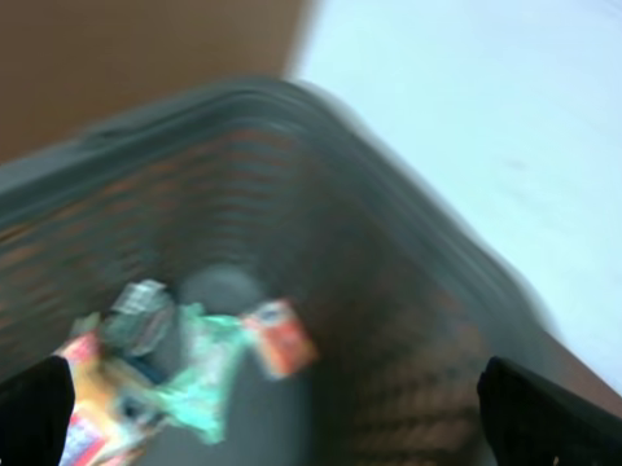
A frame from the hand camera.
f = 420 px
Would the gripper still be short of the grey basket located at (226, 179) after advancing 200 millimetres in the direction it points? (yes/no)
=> yes
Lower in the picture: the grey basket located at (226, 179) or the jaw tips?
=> the jaw tips
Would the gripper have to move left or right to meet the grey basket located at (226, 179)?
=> left
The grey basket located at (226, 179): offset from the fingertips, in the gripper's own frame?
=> left: 40 millimetres, down: 42 millimetres and forward: 266 millimetres
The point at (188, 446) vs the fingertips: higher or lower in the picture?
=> lower
